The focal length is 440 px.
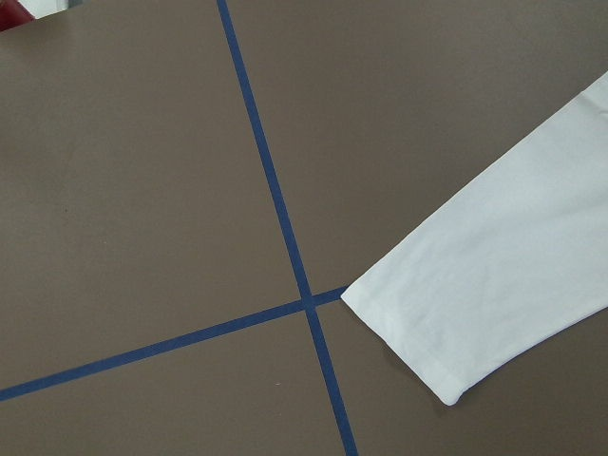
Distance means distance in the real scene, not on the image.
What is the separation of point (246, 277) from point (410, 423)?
0.619 ft

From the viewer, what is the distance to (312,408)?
0.38 meters

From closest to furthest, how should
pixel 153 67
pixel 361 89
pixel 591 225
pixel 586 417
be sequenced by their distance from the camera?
pixel 586 417 → pixel 591 225 → pixel 361 89 → pixel 153 67

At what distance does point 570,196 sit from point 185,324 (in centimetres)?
36.8

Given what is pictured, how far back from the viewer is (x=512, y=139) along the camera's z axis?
417 millimetres

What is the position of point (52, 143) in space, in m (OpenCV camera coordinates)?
(-0.264, -0.091, 0.462)

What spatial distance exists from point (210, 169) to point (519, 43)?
33.2cm

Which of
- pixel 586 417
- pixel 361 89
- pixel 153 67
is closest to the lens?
pixel 586 417

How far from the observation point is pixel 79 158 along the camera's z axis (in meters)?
0.46

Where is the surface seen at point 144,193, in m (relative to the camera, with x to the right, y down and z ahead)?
(-0.158, -0.037, 0.439)

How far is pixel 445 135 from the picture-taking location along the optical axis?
0.42 metres

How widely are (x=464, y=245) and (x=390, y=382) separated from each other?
13.7 centimetres

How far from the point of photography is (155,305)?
16.18 inches

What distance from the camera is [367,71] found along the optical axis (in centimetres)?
44.7

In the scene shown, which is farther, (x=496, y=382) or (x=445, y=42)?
(x=445, y=42)

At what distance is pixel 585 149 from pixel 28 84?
0.57 metres

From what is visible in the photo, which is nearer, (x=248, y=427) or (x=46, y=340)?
(x=248, y=427)

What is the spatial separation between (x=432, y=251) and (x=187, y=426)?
0.27 m

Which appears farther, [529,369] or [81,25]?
[81,25]

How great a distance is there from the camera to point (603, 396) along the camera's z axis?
35.9 centimetres

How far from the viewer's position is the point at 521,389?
36.6 cm

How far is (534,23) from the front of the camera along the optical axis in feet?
1.45

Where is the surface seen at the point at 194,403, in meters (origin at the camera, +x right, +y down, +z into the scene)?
(-0.097, 0.152, 0.388)
